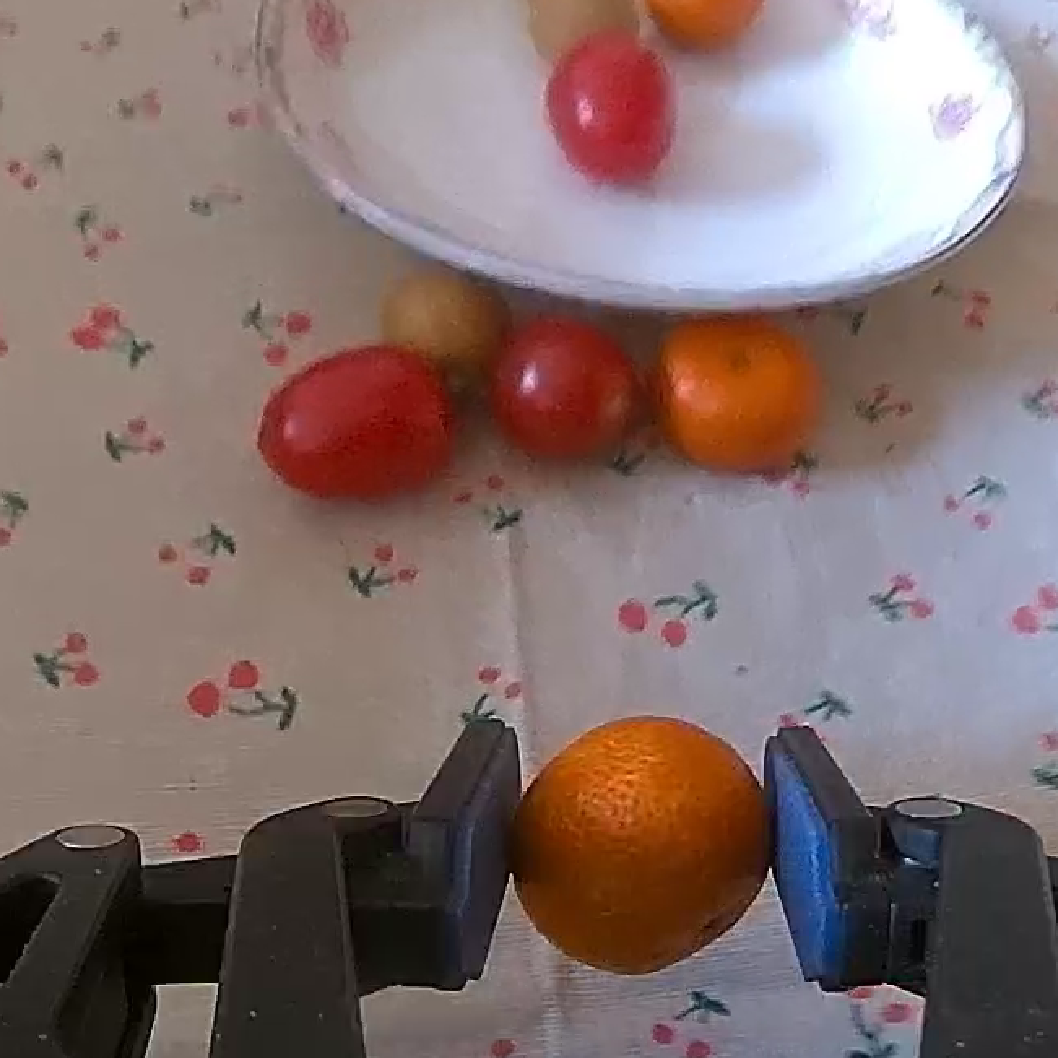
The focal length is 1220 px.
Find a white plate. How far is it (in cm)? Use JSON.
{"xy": [837, 150], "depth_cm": 30.2}
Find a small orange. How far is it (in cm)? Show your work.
Pixel: (639, 839)
Opposite edges: (528, 917), (750, 769)
Size in pixels = sqrt((750 - 528)^2 + (917 - 769)^2) = 267 px
Actual size: about 3.1 cm
Depth = focal length * actual size / size in pixels = 1220 * 3.1 / 267 = 14.2 cm
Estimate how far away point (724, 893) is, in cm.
13.3
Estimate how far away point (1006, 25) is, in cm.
36.7
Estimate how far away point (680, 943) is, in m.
0.13
